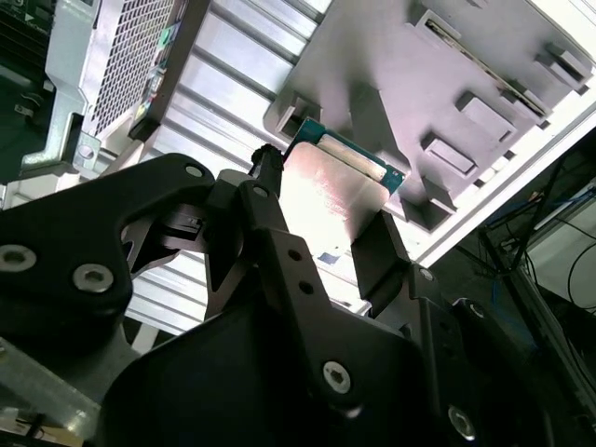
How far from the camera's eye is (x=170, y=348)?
0.064 m

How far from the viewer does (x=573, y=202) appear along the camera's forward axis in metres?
1.082

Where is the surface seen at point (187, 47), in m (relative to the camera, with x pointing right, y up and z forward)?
(-0.092, 0.146, 0.310)

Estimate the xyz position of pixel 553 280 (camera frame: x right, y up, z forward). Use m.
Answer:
(1.010, -0.237, 1.435)

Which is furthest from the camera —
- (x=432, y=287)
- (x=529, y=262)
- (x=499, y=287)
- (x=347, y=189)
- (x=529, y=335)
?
(x=529, y=335)

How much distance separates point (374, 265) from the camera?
14.0 centimetres

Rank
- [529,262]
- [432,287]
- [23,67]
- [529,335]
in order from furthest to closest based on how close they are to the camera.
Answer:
1. [529,335]
2. [529,262]
3. [23,67]
4. [432,287]

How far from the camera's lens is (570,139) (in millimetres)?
357

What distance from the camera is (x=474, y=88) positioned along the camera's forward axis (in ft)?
1.075

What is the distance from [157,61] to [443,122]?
25.9 cm

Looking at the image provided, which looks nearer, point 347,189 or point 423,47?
point 347,189

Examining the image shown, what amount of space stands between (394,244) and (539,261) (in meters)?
1.525

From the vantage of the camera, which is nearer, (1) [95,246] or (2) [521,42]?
(1) [95,246]

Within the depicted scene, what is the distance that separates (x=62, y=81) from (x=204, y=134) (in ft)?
0.654

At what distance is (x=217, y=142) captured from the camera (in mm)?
381

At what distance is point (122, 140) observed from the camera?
1.031 ft

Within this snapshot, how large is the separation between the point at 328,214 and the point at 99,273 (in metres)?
0.098

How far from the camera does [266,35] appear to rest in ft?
1.045

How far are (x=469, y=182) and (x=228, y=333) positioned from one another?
14.82 inches

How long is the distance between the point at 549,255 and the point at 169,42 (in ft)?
4.942

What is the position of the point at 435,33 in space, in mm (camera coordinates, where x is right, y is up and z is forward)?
(108, 146, 285)

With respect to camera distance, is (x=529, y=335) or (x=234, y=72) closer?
(x=234, y=72)

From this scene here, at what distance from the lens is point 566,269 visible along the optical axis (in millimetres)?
1391
